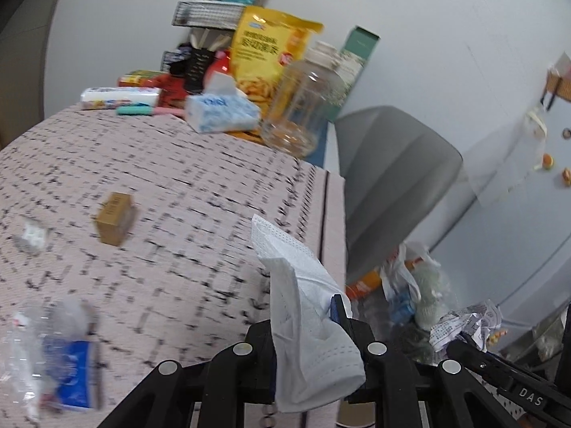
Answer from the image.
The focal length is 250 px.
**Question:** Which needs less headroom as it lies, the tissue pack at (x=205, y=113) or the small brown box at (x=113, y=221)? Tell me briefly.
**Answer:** It's the small brown box.

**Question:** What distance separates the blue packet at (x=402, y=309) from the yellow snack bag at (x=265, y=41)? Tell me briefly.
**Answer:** It comes to 101.4 centimeters.

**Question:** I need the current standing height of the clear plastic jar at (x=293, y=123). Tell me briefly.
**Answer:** It stands 20.9 centimeters high.

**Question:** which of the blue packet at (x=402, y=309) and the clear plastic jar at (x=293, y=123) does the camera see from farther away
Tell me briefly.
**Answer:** I'd go with the blue packet.

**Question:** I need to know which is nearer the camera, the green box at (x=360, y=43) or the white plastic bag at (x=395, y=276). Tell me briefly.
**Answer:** The green box sits closer.

